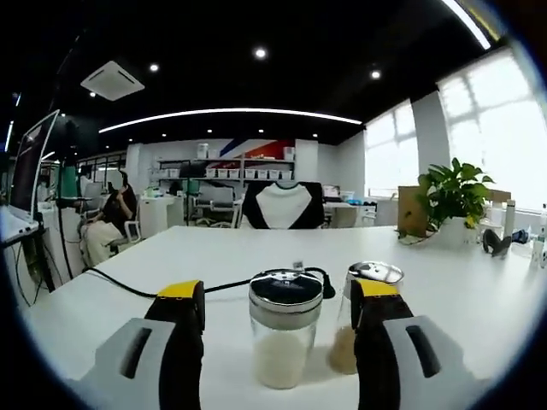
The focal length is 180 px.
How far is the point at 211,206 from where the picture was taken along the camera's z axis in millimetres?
3890

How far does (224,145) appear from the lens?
4.973m

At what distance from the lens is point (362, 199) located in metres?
4.010

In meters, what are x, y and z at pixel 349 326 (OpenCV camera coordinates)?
(0.063, 0.109, 0.122)

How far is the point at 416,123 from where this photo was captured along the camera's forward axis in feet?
6.758

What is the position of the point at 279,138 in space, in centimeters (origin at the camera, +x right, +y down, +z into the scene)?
(-0.7, -192.2, 514.4)

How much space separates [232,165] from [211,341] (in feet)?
16.824

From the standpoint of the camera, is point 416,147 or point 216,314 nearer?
point 216,314

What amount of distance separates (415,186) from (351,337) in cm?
87.0

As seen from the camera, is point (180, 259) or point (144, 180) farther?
point (144, 180)

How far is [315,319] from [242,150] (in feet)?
17.553

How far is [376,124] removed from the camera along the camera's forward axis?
3.314m

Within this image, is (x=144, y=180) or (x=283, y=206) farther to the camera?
(x=144, y=180)

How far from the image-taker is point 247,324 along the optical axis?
0.213 m

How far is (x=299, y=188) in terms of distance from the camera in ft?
3.391

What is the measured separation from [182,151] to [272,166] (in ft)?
9.116

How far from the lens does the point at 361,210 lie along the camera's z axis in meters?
2.780
